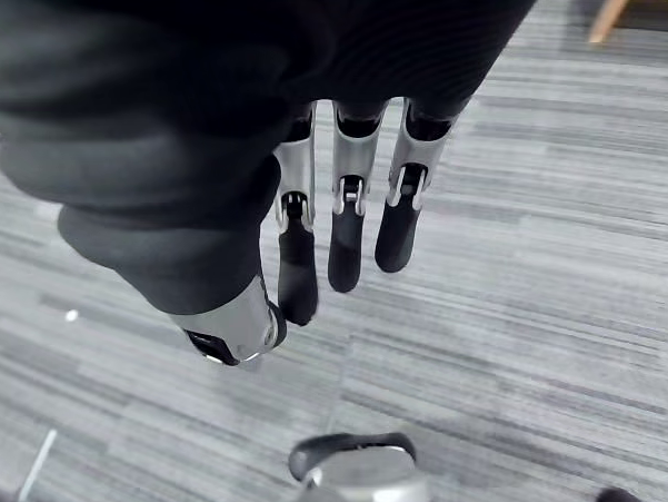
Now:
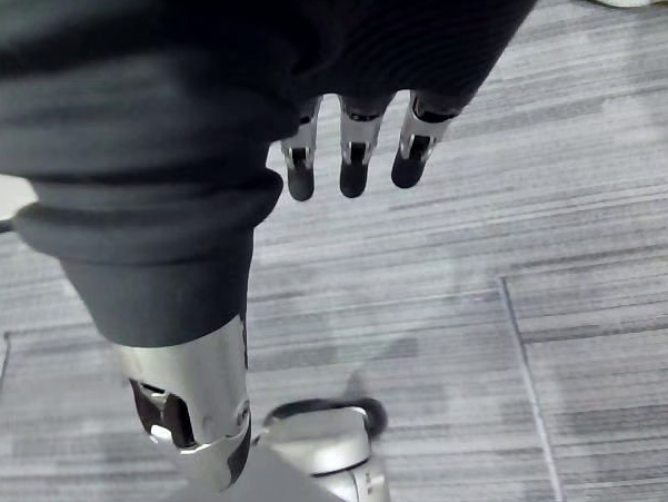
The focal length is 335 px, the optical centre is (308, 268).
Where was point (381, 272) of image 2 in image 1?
hidden
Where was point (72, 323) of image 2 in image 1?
[29, 238]
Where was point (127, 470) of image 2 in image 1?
[16, 365]
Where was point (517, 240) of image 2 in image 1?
[372, 302]
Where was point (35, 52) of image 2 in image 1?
on the gripper
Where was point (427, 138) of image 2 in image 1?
on the gripper
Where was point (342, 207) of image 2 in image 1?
hidden
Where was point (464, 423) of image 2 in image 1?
[254, 431]
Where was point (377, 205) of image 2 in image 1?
hidden
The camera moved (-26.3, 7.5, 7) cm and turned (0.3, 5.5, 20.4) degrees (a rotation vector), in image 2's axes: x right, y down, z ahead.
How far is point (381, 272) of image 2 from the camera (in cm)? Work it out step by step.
In image 1: hidden, so can't triangulate
Depth: about 56.6 cm
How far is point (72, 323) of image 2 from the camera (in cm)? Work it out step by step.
In image 1: (29, 238)
Lens distortion: small
With the camera's turn undone = (29, 238) rotated by (-0.3, -5.5, -20.4) degrees = (-22, 351)
Disparity in x = -22 - 72 = -94 px
Pixels from centre = -22 - 308 = -330 px
Depth = (focal length * move right - pixels from centre * move ahead) / disparity = (335 * (-26.3) - (-330) * 7) / (-94) = (-8810.5 - (-2310)) / (-94) = -6500.5 / (-94) = 69.2 cm
